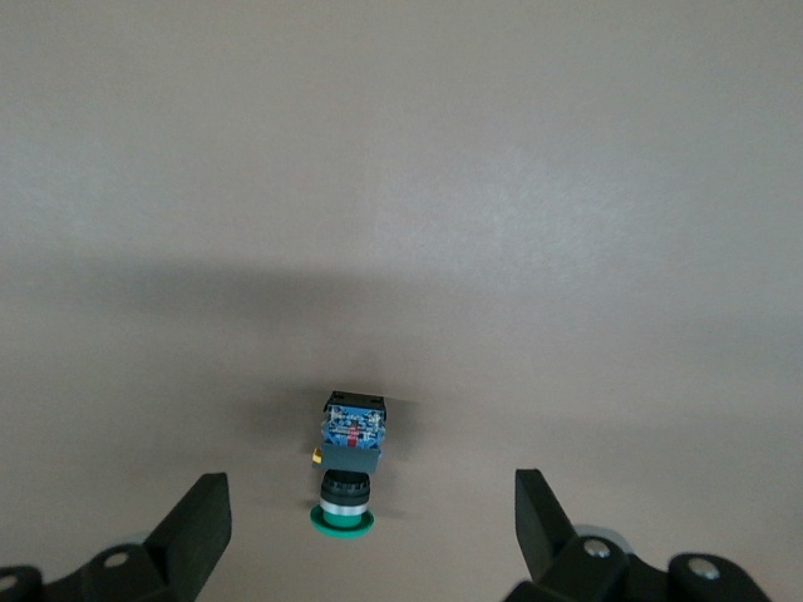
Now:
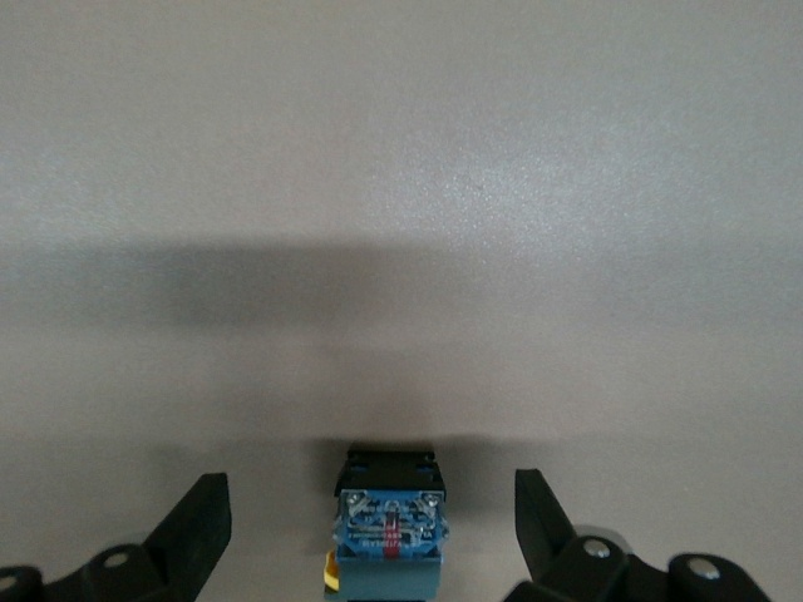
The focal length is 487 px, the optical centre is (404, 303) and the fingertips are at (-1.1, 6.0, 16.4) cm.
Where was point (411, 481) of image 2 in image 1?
[367, 404]
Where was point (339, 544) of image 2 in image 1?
[323, 435]
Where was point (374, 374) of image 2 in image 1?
[352, 346]
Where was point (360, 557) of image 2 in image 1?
[335, 444]
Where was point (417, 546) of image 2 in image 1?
[366, 440]
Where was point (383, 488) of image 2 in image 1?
[351, 406]
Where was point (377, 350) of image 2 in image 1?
[352, 332]
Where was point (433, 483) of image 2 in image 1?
[379, 407]
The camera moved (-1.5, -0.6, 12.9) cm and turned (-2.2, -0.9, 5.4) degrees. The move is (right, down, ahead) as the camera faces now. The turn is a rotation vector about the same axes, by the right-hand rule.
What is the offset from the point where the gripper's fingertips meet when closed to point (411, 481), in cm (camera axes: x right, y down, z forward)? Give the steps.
Match in image 1: (367, 404)
Lens distortion: small
Corrected for the turn = (367, 404) rotated by (2.2, 0.9, -5.4) degrees = (384, 387)
Shift in y = 387 - 481 = -94 px
Pixels from centre = 387 - 303 = 84 px
Depth = (focal length · move down - pixels from centre · move ahead) / shift = (487 · (-0.6) - 84 · 12.9) / (-94) = (-292.2 - 1083.6) / (-94) = -1375.8 / (-94) = 14.6 cm
Right of the camera = (x - centre x) · depth / focal length = (411 - 404) · 14.6 / 487 = 0.2 cm
Down from the camera = (y - centre y) · depth / focal length = (481 - 303) · 14.6 / 487 = 5.3 cm
From the fingertips = (right, down, depth) - fingertips = (0.2, 5.3, 14.6) - (-1.1, 6.0, 16.4) = (1.3, -0.7, -1.8) cm
Between the fingers? yes
